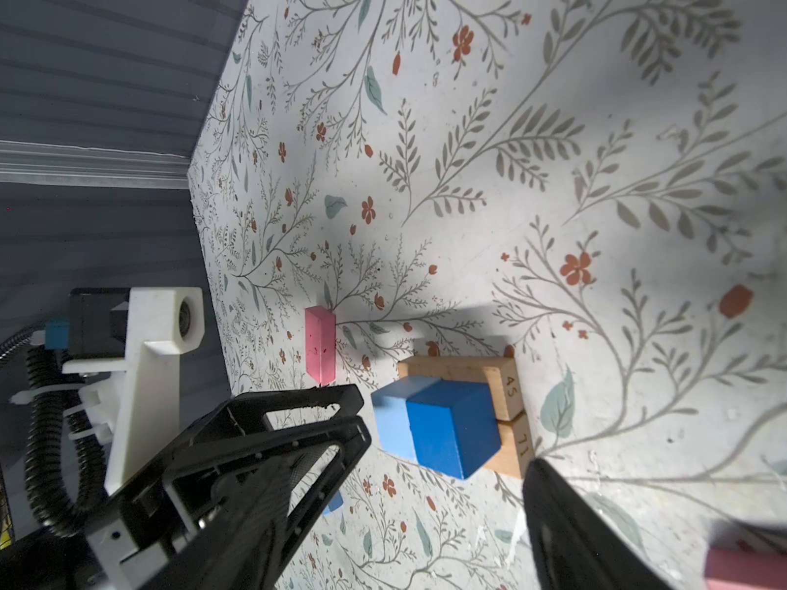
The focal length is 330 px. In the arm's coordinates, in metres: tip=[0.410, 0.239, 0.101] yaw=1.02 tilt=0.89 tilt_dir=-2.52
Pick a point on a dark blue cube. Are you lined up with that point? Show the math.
Dark blue cube: pixel (449, 434)
Spot straight below the gripper: (546, 381)
Gap right in the image ≈ -0.021 m
Gap up in the image ≈ -0.016 m
Image right, in the arm's axes = (cos(yaw), sin(yaw)) = (cos(1.02), sin(1.02)) = (0.523, 0.852)
Image up, in the arm's axes = (-sin(yaw), cos(yaw)) = (-0.852, 0.523)
Move = gap right × image right + gap up × image up = -0.021 × (0.523, 0.852) + (-0.016) × (-0.852, 0.523) = (0.003, -0.026) m
New position = tip + move = (0.410, 0.239) + (0.003, -0.026) = (0.413, 0.213) m
Length of the move = √(0.003² + (-0.026)²) = 0.026 m
Lined up (within 0.02 m)? 0.026 ≥ 0.02, so no
